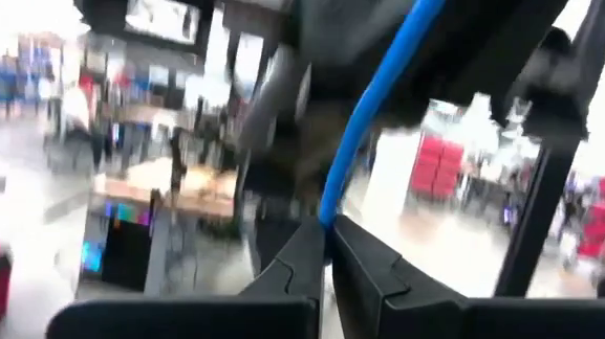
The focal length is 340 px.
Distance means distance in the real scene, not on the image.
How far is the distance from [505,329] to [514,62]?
81 millimetres

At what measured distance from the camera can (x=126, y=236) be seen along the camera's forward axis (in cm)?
210.5

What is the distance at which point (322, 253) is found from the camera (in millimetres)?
78

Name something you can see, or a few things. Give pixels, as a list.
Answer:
- single blue strand (379, 90)

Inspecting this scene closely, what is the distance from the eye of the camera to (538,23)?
8.2 cm

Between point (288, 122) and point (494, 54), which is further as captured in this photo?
point (288, 122)

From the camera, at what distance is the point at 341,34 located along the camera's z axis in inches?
3.65

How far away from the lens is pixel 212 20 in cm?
10.3

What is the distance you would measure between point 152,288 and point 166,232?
1.289ft

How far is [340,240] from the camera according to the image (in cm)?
8.8

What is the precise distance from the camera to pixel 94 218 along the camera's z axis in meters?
2.13

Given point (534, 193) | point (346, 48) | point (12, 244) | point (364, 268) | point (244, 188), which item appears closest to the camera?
point (364, 268)

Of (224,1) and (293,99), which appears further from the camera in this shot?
(293,99)

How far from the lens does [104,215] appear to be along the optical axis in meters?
2.12

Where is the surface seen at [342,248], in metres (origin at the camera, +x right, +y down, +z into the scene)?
(0.010, 0.020, 0.087)

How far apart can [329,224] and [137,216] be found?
2244 millimetres

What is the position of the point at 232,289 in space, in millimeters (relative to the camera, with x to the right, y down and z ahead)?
(-524, 894, 2505)

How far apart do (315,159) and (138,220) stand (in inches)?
85.75
